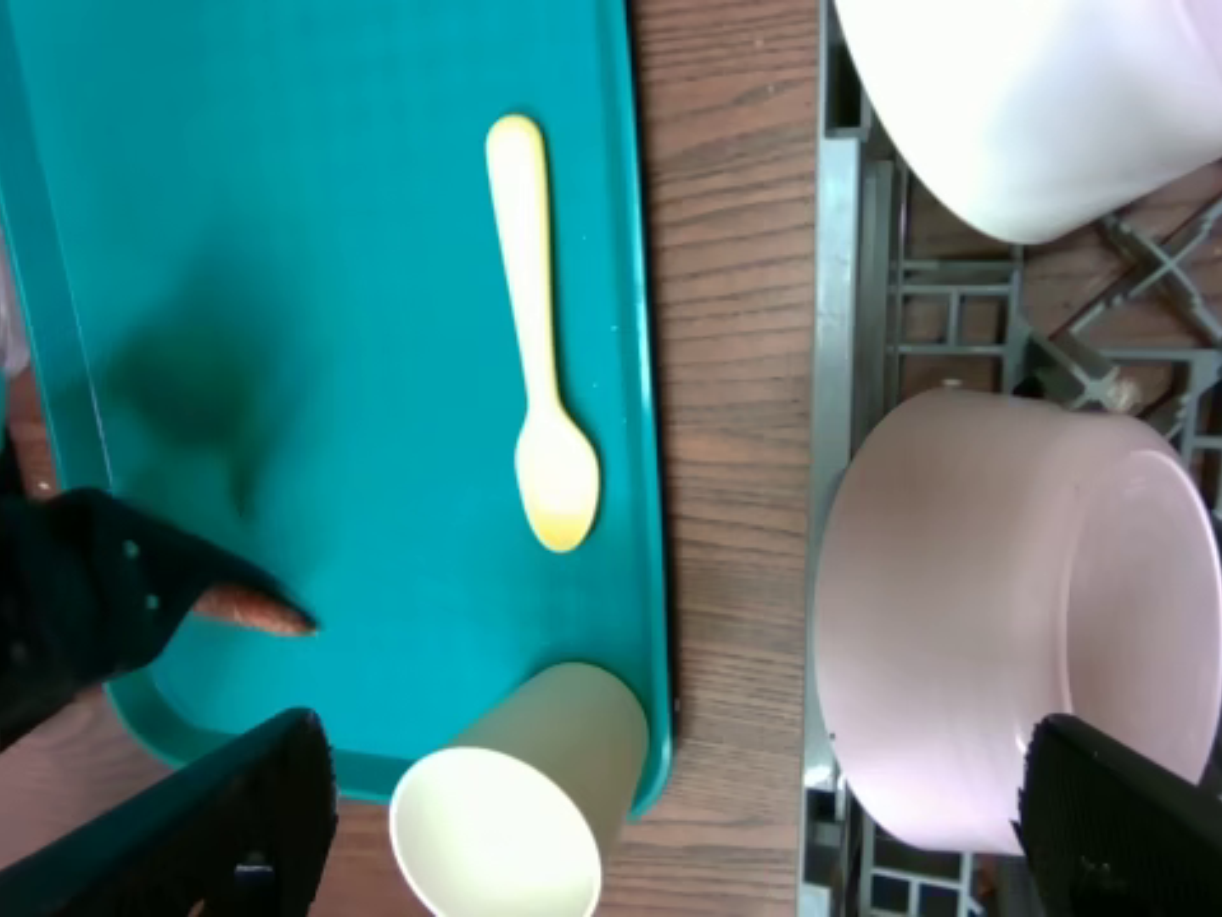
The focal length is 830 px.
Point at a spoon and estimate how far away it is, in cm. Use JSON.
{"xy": [556, 457], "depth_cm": 31.3}
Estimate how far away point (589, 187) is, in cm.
29.5
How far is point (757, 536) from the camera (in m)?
0.310
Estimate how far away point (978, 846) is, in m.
0.180
